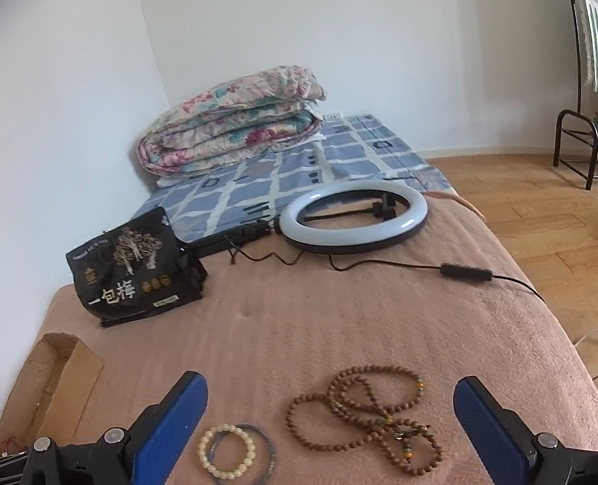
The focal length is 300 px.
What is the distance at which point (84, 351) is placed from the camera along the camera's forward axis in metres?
0.34

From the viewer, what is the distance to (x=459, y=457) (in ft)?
0.55

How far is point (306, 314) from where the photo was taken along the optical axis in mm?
355

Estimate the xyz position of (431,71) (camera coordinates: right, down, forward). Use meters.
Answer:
(0.657, -0.938, 1.280)

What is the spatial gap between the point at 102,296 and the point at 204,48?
138.6 cm

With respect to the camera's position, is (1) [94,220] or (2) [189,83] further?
(2) [189,83]

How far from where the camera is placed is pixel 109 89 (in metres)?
0.91

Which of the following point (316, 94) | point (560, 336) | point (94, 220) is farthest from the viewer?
point (316, 94)

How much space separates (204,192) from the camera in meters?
0.92

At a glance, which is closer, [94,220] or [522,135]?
[94,220]

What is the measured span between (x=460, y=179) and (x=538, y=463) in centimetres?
147.4

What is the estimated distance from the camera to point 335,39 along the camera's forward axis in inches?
48.62

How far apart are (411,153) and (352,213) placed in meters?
0.41

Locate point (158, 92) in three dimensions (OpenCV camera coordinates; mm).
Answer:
(-743, -808, 1302)

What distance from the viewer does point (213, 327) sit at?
378mm

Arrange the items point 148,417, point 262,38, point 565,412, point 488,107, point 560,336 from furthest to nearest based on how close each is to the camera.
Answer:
point 488,107, point 262,38, point 560,336, point 565,412, point 148,417

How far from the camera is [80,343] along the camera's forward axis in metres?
0.33

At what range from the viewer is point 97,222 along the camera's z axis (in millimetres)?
837

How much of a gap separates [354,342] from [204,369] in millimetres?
181

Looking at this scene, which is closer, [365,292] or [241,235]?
[365,292]

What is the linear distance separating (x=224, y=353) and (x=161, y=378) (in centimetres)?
9.5

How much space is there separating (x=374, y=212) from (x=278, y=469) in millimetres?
413

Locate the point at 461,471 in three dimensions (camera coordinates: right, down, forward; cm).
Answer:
(12.7, 17.8, 15.7)
